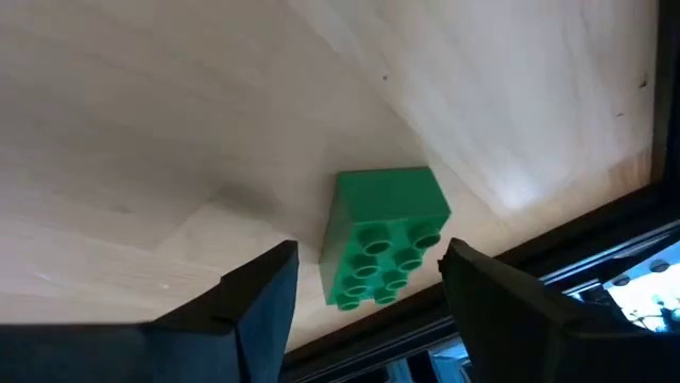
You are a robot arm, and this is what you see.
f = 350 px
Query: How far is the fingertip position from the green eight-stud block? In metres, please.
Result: 0.018 metres
